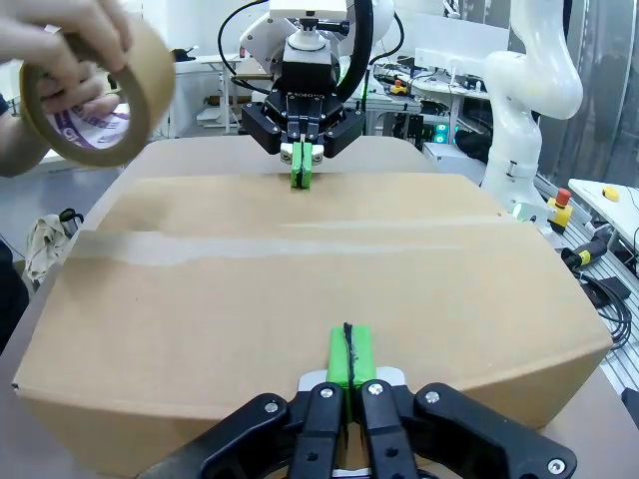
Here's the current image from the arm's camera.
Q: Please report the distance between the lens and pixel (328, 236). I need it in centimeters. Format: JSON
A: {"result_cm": 22.4}
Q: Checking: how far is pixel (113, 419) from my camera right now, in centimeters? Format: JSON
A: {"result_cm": 12.4}
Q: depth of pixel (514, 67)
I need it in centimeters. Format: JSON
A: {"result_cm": 57.6}
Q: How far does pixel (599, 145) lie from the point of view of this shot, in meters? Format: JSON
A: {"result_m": 2.629}
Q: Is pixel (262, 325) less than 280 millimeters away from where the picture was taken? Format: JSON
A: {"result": true}
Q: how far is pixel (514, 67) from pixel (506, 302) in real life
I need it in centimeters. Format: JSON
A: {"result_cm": 61.6}
